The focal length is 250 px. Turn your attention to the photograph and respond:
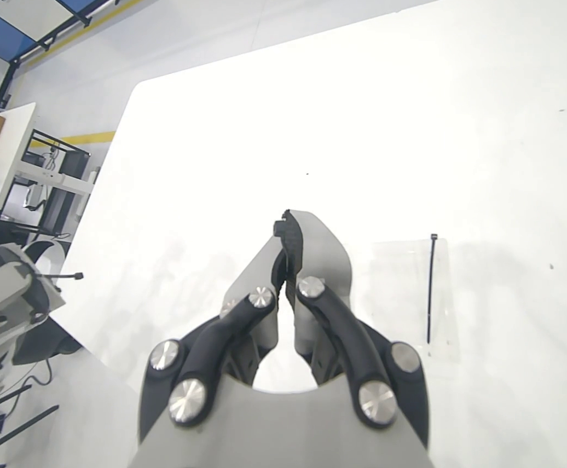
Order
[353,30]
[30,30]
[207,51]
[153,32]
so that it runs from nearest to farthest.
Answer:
[353,30], [207,51], [153,32], [30,30]

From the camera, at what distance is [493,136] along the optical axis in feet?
0.699

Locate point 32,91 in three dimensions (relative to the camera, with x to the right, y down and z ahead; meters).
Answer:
(-3.104, -1.794, 3.296)

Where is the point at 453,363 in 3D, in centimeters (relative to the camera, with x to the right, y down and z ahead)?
(14.9, 11.2, 20.1)

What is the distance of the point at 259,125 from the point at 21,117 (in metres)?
1.623

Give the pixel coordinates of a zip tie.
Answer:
[75, 276]

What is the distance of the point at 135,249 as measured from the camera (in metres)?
0.476

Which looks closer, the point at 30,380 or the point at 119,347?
the point at 119,347

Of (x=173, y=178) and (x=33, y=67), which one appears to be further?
(x=33, y=67)

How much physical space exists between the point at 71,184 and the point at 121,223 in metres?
1.522

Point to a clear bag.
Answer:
[407,307]

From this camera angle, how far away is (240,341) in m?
0.079

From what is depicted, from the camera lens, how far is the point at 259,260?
0.108m

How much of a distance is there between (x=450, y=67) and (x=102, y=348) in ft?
2.174

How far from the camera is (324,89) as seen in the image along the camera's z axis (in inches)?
12.78

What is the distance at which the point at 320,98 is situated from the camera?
0.324 meters

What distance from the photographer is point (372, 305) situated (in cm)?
24.6

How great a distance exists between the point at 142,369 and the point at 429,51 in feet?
1.916

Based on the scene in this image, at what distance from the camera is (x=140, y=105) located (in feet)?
1.915
